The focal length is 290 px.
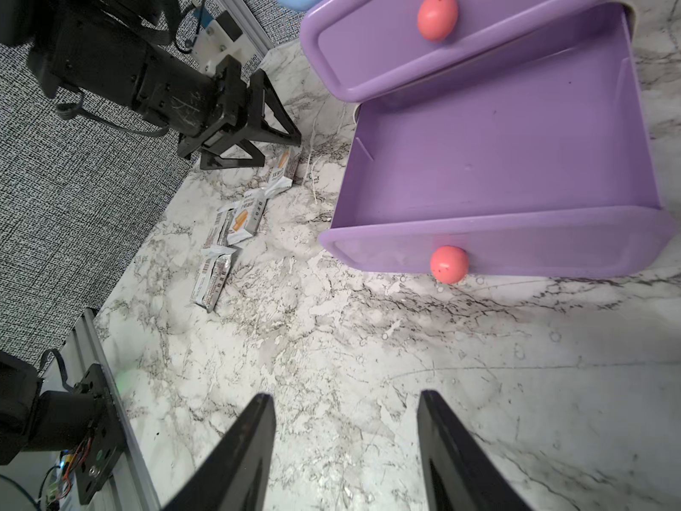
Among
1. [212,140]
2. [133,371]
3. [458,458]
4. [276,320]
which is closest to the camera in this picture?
[458,458]

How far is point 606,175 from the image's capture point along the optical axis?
0.624 feet

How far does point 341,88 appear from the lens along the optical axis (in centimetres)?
23.5

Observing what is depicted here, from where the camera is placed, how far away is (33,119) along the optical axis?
1.705 ft

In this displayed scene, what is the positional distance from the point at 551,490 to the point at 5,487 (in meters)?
0.748

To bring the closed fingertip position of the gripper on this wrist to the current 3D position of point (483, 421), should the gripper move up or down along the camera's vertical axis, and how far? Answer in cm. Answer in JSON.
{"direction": "down", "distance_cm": 4.7}

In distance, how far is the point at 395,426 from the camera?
204 millimetres

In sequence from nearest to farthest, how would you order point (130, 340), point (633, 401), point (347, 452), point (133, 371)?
1. point (633, 401)
2. point (347, 452)
3. point (133, 371)
4. point (130, 340)

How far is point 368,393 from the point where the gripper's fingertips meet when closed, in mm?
138

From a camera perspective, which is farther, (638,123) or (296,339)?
(296,339)

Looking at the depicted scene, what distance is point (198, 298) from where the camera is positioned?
0.386 meters

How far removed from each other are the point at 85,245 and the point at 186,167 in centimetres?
26.4

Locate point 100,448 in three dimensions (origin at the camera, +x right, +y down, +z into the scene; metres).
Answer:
(-0.299, 0.225, 0.367)

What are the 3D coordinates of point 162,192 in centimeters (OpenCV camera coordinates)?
(-42.9, -14.2, 69.2)

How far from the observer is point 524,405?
0.170 m

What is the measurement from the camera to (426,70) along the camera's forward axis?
20.2 cm

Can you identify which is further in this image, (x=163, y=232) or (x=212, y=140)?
(x=163, y=232)

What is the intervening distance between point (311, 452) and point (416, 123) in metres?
0.292

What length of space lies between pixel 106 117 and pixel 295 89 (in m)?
0.398

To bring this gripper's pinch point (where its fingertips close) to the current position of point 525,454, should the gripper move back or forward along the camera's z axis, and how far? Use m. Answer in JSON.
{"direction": "forward", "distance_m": 0.064}

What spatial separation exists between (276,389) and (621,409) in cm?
24.5

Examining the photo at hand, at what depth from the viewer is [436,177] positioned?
0.253m

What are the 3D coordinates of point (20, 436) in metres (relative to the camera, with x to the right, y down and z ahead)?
(-0.364, 0.192, 0.335)

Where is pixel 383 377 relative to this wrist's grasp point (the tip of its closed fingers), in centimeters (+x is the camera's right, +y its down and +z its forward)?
(3.1, 4.0, 12.6)

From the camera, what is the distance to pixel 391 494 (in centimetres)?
18.8

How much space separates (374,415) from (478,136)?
0.230 m

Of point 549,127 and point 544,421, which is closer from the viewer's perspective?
point 544,421
